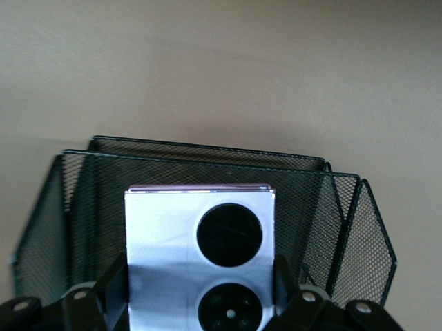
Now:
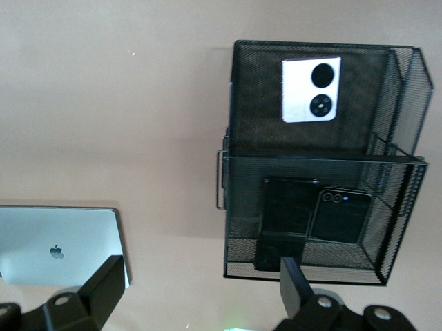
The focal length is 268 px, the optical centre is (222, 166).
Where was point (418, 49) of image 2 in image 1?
[366, 182]
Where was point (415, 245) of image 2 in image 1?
out of view
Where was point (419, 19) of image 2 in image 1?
[356, 126]
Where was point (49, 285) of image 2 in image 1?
out of view
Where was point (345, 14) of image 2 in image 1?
[263, 108]
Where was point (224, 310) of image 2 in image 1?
out of view
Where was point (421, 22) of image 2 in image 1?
[358, 130]
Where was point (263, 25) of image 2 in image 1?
[137, 111]
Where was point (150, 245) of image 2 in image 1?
out of view
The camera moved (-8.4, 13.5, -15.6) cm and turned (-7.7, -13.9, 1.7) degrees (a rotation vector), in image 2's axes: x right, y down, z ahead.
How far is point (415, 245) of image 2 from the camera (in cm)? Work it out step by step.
Same point in image 1: out of view, so can't triangulate
Depth by eye ≈ 54.5 cm
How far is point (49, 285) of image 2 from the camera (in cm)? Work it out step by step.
Same point in image 1: out of view, so can't triangulate
Depth by eye ≈ 64.2 cm
